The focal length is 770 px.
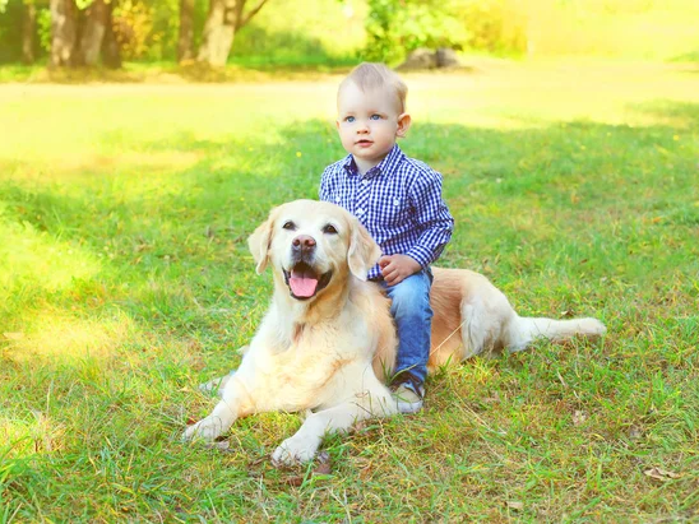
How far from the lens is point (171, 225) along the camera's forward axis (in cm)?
624

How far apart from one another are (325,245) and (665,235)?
11.7 ft

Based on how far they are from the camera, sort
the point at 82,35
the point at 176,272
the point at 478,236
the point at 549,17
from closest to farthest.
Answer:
the point at 176,272
the point at 478,236
the point at 82,35
the point at 549,17

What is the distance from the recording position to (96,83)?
17.3 meters

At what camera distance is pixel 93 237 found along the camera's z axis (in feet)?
19.1

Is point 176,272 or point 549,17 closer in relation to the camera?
point 176,272

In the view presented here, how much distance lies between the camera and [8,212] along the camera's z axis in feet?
18.9

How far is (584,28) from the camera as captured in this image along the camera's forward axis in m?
27.8

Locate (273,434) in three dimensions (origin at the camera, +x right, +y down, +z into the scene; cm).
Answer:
(-31, 71, 319)

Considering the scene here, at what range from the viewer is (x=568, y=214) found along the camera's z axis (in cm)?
684

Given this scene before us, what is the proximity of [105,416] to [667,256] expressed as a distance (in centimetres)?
387

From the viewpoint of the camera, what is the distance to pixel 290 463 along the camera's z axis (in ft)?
9.50

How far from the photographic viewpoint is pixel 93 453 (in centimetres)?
290

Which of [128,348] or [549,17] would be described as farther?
[549,17]

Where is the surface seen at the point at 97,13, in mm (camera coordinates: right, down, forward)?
(-6329, -6248, 19297)

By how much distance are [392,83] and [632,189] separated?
15.4 ft

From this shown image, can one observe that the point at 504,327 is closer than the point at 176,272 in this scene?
Yes

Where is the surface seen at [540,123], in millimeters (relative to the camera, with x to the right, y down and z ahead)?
(3032, -2211, 12289)

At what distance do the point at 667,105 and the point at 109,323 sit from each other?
12138 millimetres

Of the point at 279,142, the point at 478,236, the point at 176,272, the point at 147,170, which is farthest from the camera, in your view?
the point at 279,142

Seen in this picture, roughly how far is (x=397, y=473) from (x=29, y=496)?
1.28m

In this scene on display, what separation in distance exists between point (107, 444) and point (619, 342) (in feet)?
8.26

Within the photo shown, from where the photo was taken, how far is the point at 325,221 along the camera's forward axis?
3230 millimetres
